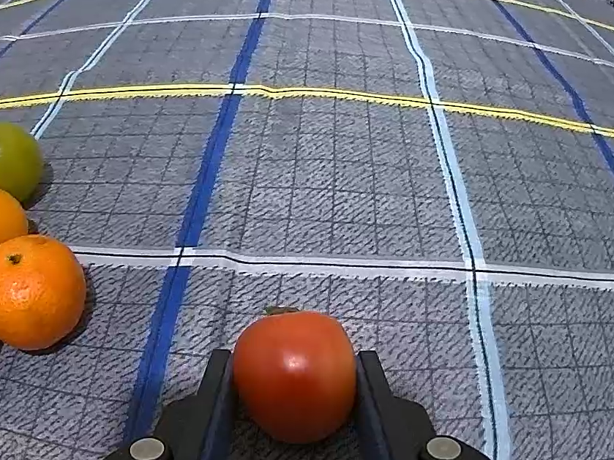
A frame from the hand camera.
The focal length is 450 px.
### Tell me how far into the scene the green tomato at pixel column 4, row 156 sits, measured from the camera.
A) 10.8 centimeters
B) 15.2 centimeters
B)

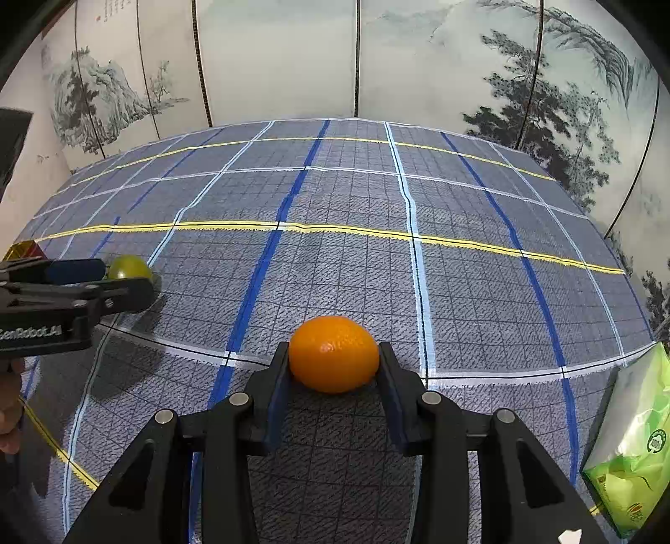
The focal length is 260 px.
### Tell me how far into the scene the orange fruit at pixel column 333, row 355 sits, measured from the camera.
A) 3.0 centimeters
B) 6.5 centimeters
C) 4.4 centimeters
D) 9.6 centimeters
D)

